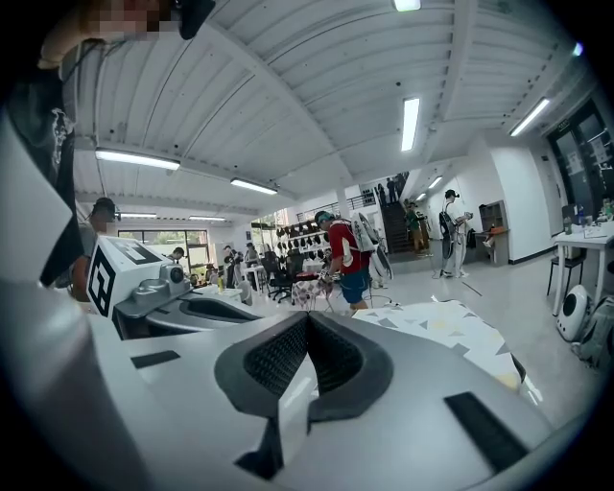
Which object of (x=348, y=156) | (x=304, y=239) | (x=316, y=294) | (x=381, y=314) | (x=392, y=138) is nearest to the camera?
(x=381, y=314)

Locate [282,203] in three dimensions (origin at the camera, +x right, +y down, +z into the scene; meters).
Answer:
(-0.853, -1.212, 4.674)

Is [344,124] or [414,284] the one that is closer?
[344,124]

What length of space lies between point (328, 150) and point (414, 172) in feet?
11.01

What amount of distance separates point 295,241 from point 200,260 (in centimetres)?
369.7

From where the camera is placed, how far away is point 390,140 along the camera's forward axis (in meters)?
2.29

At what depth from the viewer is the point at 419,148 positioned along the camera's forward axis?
2.50 meters

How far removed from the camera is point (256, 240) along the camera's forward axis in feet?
15.86

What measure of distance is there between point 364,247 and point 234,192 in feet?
11.72

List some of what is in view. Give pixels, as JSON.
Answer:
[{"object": "table", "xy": [518, 366]}]

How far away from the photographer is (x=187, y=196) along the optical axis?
2.97 metres

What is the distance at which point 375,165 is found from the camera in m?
3.31

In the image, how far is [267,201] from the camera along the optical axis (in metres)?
4.68

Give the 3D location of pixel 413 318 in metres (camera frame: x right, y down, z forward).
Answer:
(0.521, 0.388, 0.570)

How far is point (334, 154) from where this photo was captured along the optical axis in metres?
2.45

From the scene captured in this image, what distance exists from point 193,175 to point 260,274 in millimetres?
2871

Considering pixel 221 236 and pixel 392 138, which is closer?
pixel 392 138

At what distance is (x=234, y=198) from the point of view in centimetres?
392.6
